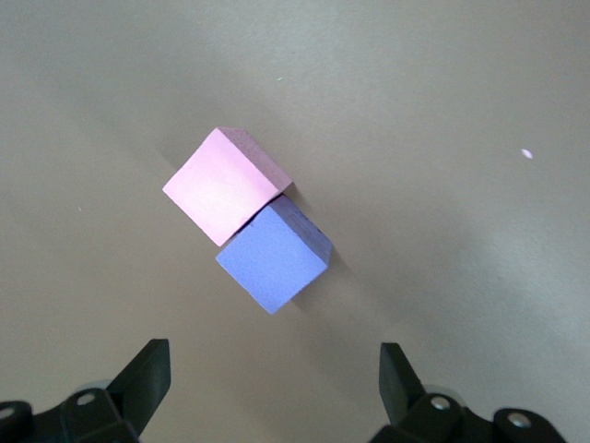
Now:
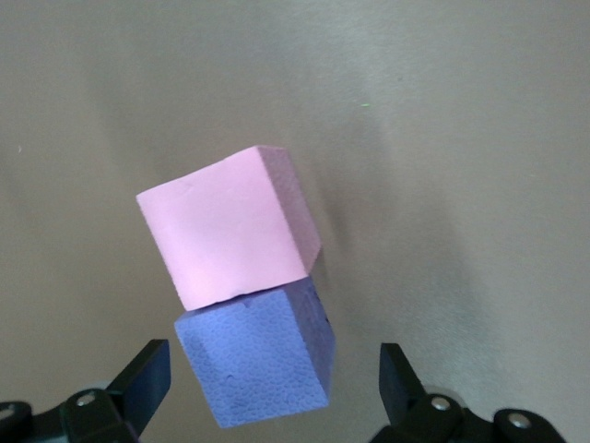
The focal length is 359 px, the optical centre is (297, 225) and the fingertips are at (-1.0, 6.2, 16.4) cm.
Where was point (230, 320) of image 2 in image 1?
[246, 239]
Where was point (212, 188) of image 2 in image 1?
[203, 163]
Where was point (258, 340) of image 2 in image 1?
[267, 243]
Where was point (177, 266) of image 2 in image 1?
[202, 221]
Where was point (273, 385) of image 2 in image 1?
[289, 268]
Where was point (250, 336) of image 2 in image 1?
[262, 243]
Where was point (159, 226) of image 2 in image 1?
[181, 201]
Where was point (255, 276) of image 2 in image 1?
[249, 205]
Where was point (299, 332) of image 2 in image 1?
[290, 228]
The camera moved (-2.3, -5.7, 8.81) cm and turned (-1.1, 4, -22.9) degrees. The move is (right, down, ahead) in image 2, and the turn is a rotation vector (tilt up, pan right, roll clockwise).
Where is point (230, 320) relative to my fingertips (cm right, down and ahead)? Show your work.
Match in image 1: (246, 239)
Lens distortion: small
Without the rotation = (246, 239) rotated by (1.1, -4, 22.9) degrees = (221, 206)
Parallax in y = 206 − 320 = -114 px
Pixels from centre = 206 − 225 = -19 px
Depth = (focal length × move down − pixels from centre × move ahead) ÷ parallax = (359 × (-5.7) − (-19) × 8.81) ÷ (-114) = (-2046.3 − (-167.39)) ÷ (-114) = -1878.91 ÷ (-114) = 16.5 cm
Right of the camera = (x − centre x) × depth ÷ focal length = (230 − 297) × 16.5 ÷ 359 = -3.1 cm
Down from the camera = (y − centre y) × depth ÷ focal length = (320 − 225) × 16.5 ÷ 359 = 4.4 cm
From the fingertips = (right, down, depth) − fingertips = (-3.1, 4.4, 16.5) − (-1.0, 6.2, 16.4) = (-2.1, -1.8, 0.1) cm
Would the fingertips close on that exact spot? no
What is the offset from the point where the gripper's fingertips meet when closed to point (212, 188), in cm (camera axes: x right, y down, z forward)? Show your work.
Match in image 1: (203, 163)
Lens distortion: small
Without the rotation = (203, 163) rotated by (1.1, -4, 22.9) degrees = (210, 117)
Parallax in y = 117 − 188 = -71 px
Pixels from centre = 117 − 225 = -108 px
Depth = (focal length × move down − pixels from centre × move ahead) ÷ parallax = (359 × (-5.7) − (-108) × 8.81) ÷ (-71) = (-2046.3 − (-951.48)) ÷ (-71) = -1094.82 ÷ (-71) = 15.4 cm
Right of the camera = (x − centre x) × depth ÷ focal length = (212 − 297) × 15.4 ÷ 359 = -3.6 cm
Down from the camera = (y − centre y) × depth ÷ focal length = (188 − 225) × 15.4 ÷ 359 = -1.6 cm
From the fingertips = (right, down, depth) − fingertips = (-3.6, -1.6, 15.4) − (-1.0, 6.2, 16.4) = (-2.6, -7.8, -1.0) cm
Would the fingertips close on that exact spot? no
